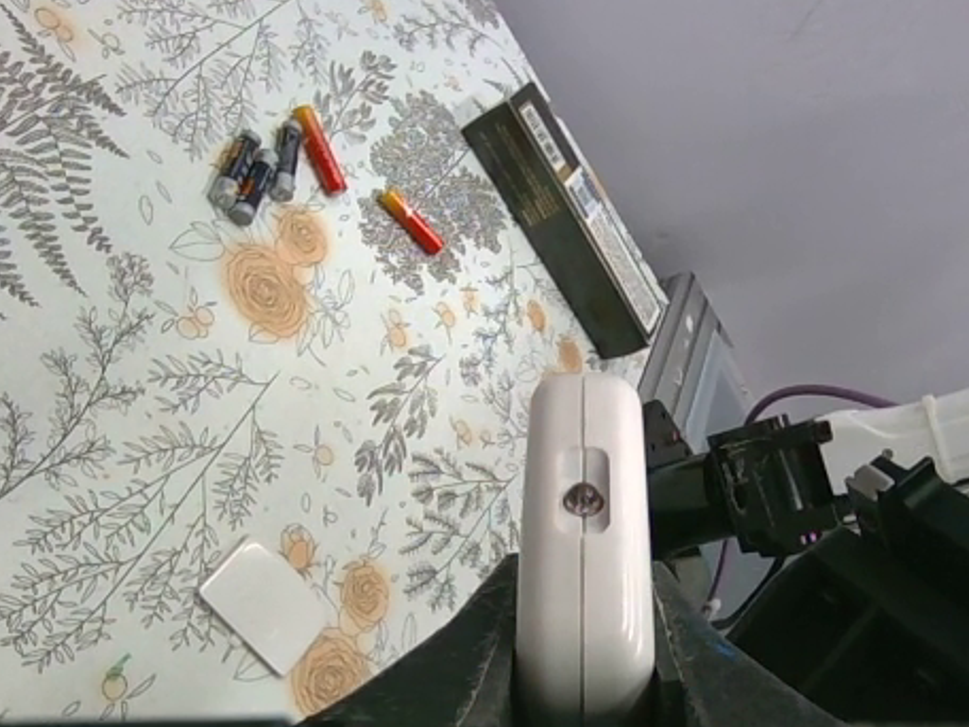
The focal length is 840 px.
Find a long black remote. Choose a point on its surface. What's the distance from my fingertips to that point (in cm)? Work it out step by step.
Where the fingertips would meet: pixel (587, 574), depth ≈ 14.9 cm
Long black remote: pixel (559, 222), depth ≈ 55.5 cm
Ahead = object depth - fingertip depth = 55.5 - 14.9 = 40.6 cm
Right of the fingertips ≈ -2.2 cm
Down from the fingertips ≈ -18.5 cm
Straight-line distance = sqrt(ahead^2 + right^2 + down^2) = sqrt(40.6^2 + (-2.2)^2 + (-18.5)^2) = 44.7 cm
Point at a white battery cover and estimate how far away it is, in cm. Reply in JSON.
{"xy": [260, 604], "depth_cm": 32.2}
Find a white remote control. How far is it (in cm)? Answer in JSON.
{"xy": [583, 513], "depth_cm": 10.4}
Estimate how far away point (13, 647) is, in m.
0.250
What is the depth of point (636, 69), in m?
0.671
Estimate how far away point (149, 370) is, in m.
0.310
